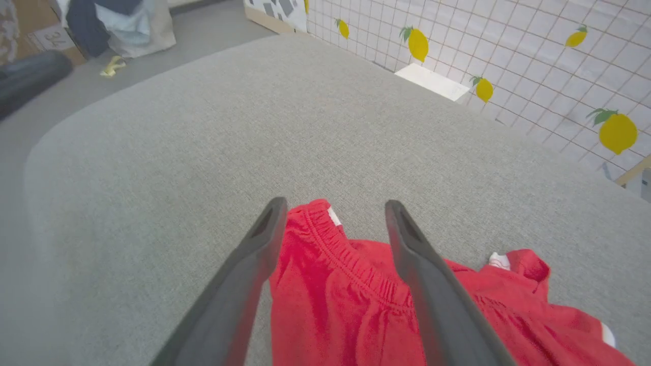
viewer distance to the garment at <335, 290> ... 18.0 centimetres
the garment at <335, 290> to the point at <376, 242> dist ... 5.2 centimetres
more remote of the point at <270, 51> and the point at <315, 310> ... the point at <270, 51>
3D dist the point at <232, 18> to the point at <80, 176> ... 164.4 centimetres
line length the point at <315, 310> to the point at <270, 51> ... 43.4 centimetres
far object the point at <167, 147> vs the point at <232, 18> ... the point at <232, 18>
